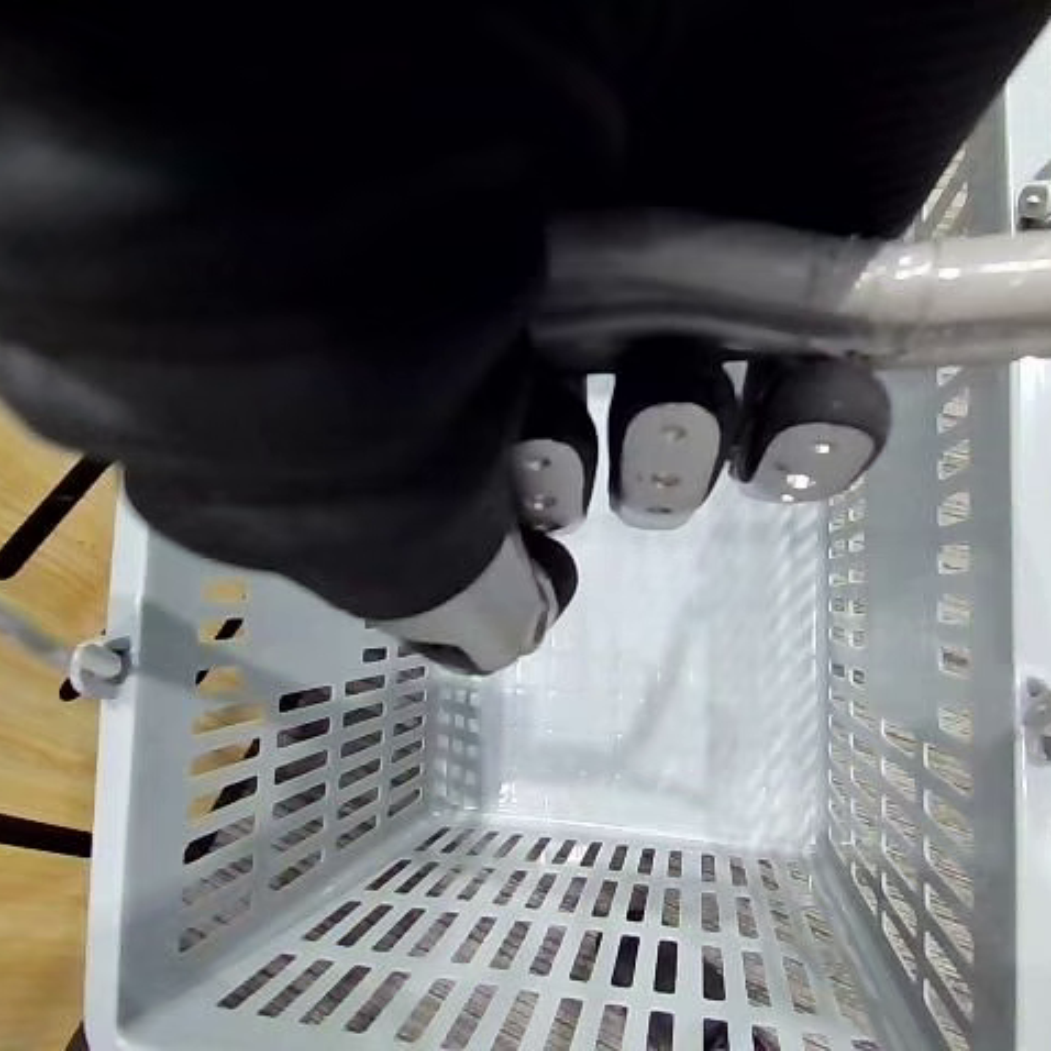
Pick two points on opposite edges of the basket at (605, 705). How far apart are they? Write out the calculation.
Actual span ≈ 28.1 cm
Endpoints: (104, 705), (1025, 705)
Span in the image = 1025 - 104 = 921 px
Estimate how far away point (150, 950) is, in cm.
23.6
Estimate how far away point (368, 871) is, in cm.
33.9
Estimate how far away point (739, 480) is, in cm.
10.0
